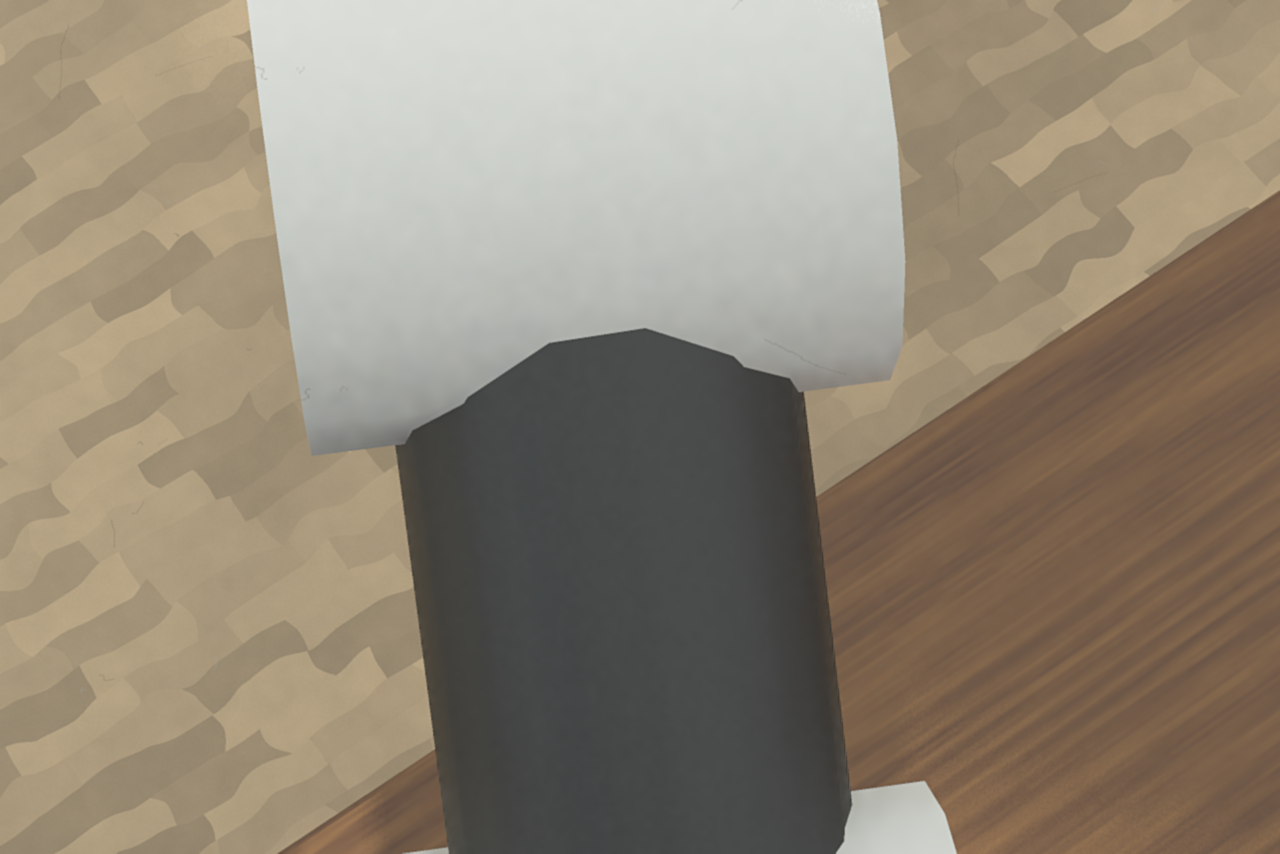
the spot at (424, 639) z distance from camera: 21.5 in
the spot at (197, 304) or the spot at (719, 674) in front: The spot at (719, 674)
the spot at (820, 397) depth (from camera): 66.3 in
